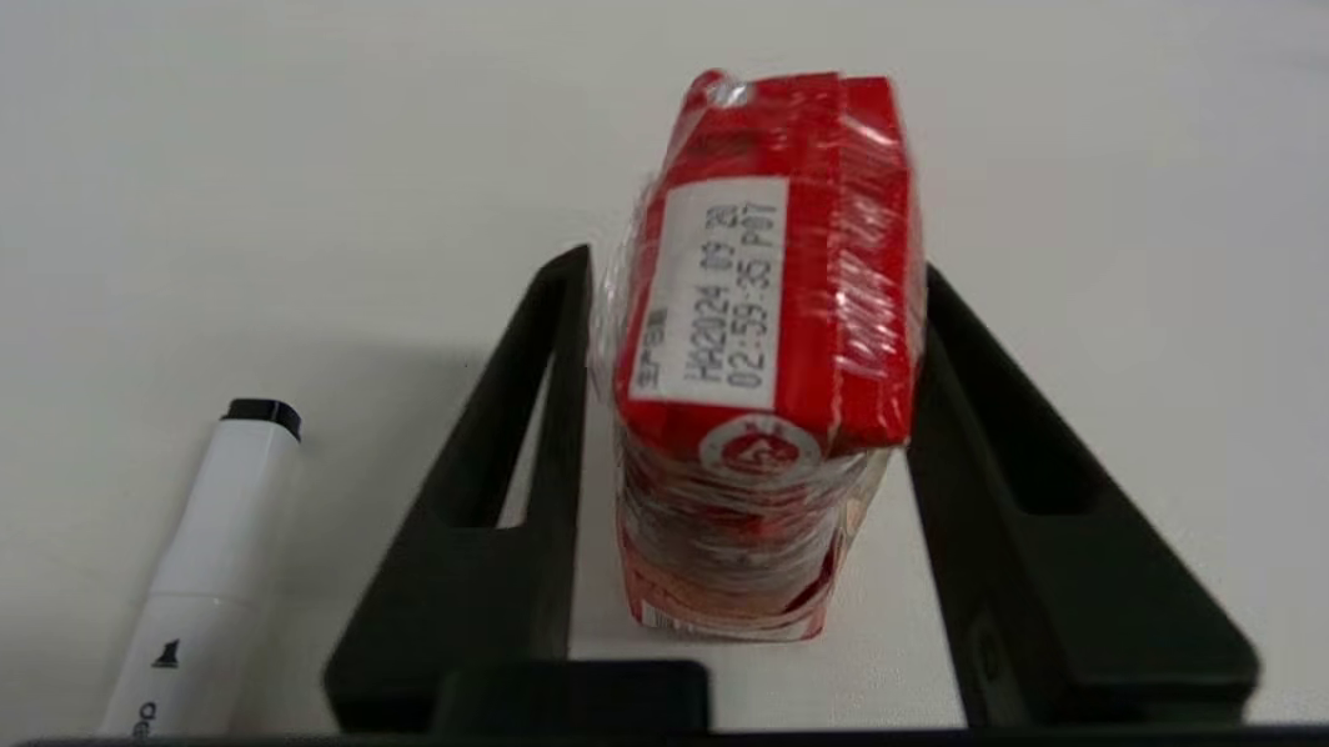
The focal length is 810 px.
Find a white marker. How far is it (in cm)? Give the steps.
Position in the image: (200, 585)
Edge pixels: (161, 556), (272, 597)
Size in pixels = √((272 - 161)² + (597 - 556)²) = 118 px
Actual size ≈ 1.9 cm
Depth = focal length · actual size / size in pixels = 810 · 1.9 / 118 = 13.0 cm
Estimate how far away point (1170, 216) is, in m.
0.199
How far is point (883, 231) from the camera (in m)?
0.092
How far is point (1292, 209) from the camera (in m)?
0.202
